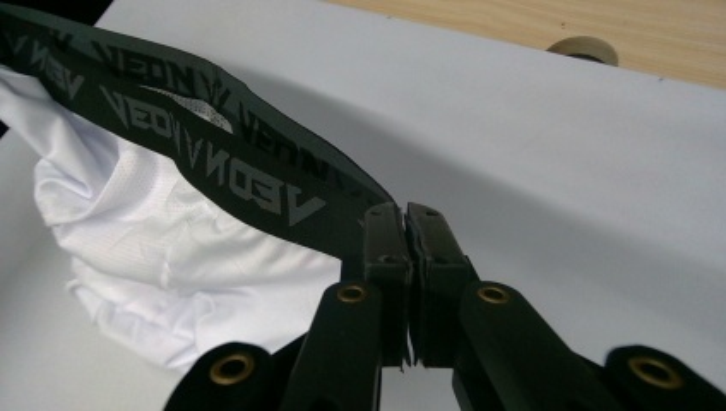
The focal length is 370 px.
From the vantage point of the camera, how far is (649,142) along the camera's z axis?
206mm

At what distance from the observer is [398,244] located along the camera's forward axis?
86mm

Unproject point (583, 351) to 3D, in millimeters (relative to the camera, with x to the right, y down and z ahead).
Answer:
(111, 73, 184)

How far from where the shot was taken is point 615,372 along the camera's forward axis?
5.6 cm

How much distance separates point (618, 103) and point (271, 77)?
0.26 m

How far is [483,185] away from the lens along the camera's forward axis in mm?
231

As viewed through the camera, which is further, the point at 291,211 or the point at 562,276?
the point at 562,276

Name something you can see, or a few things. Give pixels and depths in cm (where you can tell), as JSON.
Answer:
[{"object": "white fabric", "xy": [161, 249], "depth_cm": 26.1}, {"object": "waistband", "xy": [257, 172]}]

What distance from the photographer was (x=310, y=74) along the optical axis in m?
0.31

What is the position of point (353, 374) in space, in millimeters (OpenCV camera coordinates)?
(-1, 24, 53)

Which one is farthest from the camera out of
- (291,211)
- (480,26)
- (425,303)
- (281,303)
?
(480,26)

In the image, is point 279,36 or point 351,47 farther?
point 279,36

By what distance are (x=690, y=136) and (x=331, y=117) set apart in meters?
0.22

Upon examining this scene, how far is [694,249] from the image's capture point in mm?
183

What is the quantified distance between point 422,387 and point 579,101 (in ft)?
0.64

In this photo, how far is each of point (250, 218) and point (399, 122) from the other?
0.13m

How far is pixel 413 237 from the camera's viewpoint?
9.3 cm

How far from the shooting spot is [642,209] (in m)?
0.20
